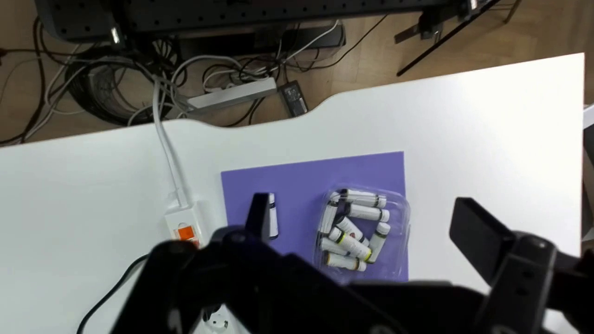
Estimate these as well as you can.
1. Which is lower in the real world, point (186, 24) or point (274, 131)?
point (274, 131)
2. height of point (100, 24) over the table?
approximately 1.7 inches
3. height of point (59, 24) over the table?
approximately 1.6 inches
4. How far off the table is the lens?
approximately 22.5 inches
